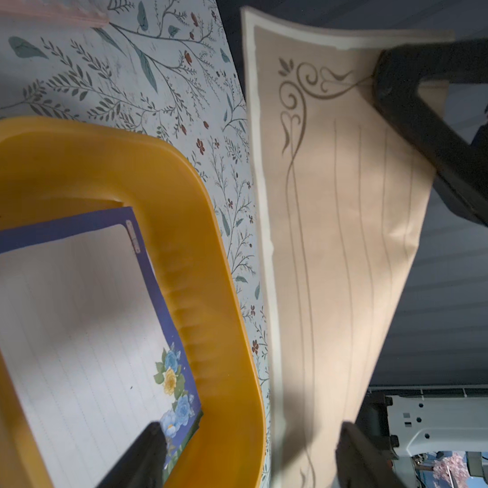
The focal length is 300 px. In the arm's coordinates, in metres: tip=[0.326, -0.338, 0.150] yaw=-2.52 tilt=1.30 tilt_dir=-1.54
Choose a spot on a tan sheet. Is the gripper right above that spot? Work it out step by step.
Tan sheet: at (343, 179)
Spot straight below the gripper: (249, 436)
Offset right in the image ≈ -0.008 m (measured parallel to the ground, though from here the point appears right of the landing spot)
Offset up in the image ≈ 0.076 m
Image right, in the arm's axes = (cos(yaw), sin(yaw)) = (cos(-2.52), sin(-2.52)) = (-0.813, -0.582)
Image up, in the arm's axes = (-sin(yaw), cos(yaw)) = (0.582, -0.813)
Move = offset right × image right + offset up × image up = -0.008 × (-0.813, -0.582) + 0.076 × (0.582, -0.813) = (0.051, -0.057) m
Target = tip + move = (0.326, -0.338) + (0.051, -0.057) = (0.377, -0.395) m
Length of the move = √(0.051² + (-0.057)²) = 0.076 m
Lined up (within 0.02 m)? 0.076 ≥ 0.02, so no
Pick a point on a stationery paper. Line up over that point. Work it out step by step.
Stationery paper: at (70, 294)
Spot straight below the gripper: (249, 436)
Offset right in the image ≈ 0.000 m
Offset up in the image ≈ 0.067 m
Image right, in the arm's axes = (cos(yaw), sin(yaw)) = (cos(-2.52), sin(-2.52)) = (-0.813, -0.582)
Image up, in the arm's axes = (-sin(yaw), cos(yaw)) = (0.582, -0.813)
Move = offset right × image right + offset up × image up = 0.000 × (-0.813, -0.582) + 0.067 × (0.582, -0.813) = (0.039, -0.054) m
Target = tip + move = (0.326, -0.338) + (0.039, -0.054) = (0.365, -0.392) m
Length of the move = √(0.039² + (-0.054)²) = 0.067 m
Lined up to begin with (within 0.02 m)? 0.067 ≥ 0.02, so no
